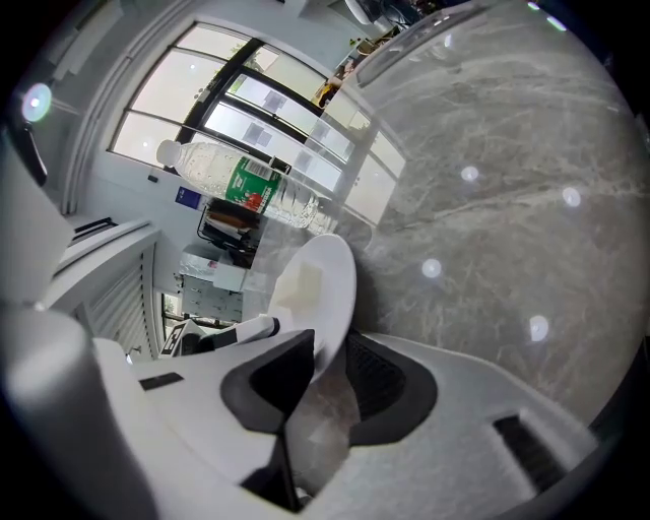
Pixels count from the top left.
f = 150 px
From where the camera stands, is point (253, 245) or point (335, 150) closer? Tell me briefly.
Going with point (335, 150).
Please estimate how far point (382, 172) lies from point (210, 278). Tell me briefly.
About 3306 millimetres apart.
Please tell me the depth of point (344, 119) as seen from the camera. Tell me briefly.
254 millimetres, roughly.
